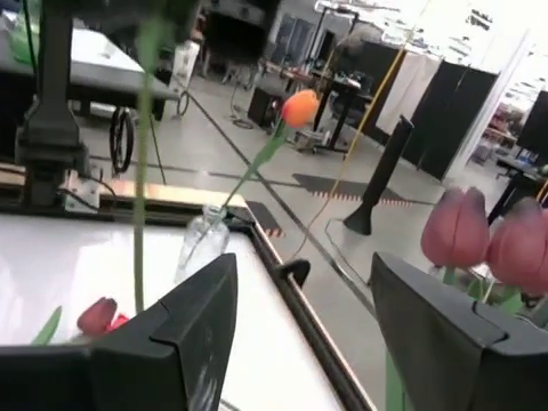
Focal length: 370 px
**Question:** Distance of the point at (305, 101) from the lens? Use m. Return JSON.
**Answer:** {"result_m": 0.433}

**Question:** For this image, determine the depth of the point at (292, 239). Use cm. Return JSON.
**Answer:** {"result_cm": 271.6}

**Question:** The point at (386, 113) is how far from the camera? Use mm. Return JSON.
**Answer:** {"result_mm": 5678}

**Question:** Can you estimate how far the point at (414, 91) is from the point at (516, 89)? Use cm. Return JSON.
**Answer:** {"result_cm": 127.3}

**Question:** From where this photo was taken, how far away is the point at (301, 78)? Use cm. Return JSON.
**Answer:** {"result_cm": 522.6}

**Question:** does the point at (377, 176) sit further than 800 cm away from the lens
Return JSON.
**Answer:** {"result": false}

